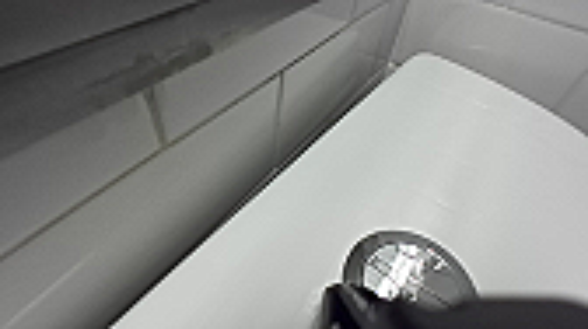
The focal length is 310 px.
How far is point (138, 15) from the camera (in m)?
0.09
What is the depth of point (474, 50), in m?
0.31
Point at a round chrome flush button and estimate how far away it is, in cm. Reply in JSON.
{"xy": [400, 264], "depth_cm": 15.4}
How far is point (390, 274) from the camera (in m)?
0.15
